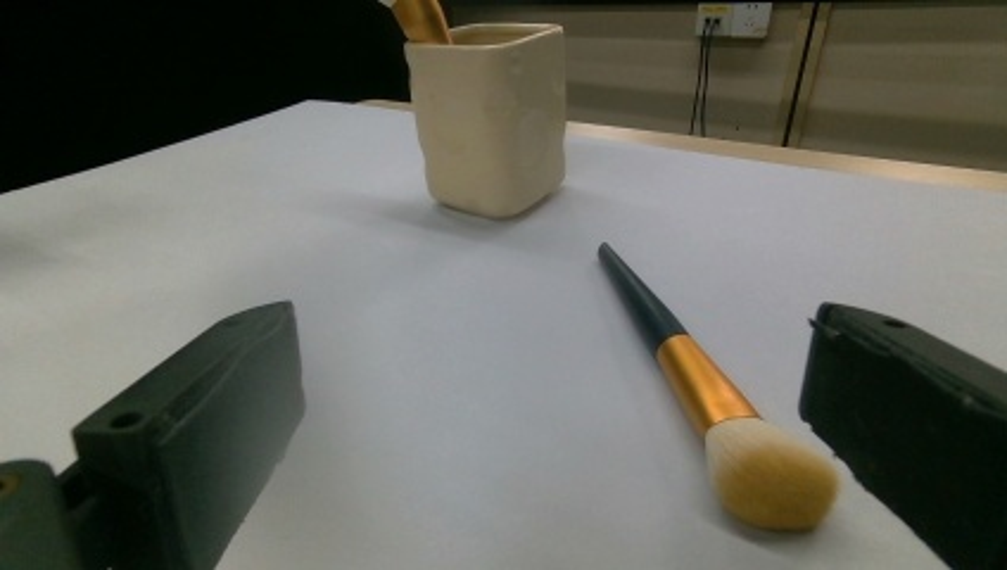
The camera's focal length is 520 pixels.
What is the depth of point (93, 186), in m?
0.467
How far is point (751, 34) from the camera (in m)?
1.262
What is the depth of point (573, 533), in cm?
16.0
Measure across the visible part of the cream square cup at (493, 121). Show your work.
True size ≈ 9.6 cm
Endpoints: (416, 121), (564, 121)
Size in pixels = 564 - 416 = 148 px
